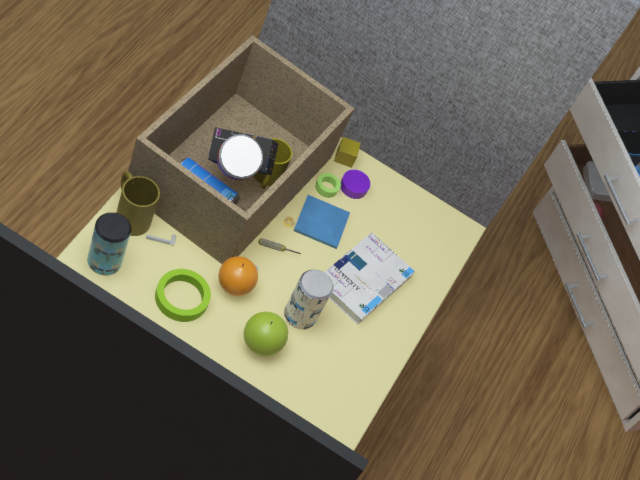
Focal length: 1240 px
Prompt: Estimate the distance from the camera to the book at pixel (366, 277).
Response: About 2.47 metres.

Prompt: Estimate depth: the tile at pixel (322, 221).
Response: 2.53 metres from the camera.

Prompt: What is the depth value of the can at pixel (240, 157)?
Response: Estimated at 2.37 metres.

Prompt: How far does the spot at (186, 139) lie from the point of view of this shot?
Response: Close to 2.56 metres.

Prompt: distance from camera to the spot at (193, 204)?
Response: Roughly 2.35 metres.

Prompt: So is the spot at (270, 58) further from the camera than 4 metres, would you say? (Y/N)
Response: N.

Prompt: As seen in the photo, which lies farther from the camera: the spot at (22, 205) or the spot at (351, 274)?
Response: The spot at (22, 205), I'd say.

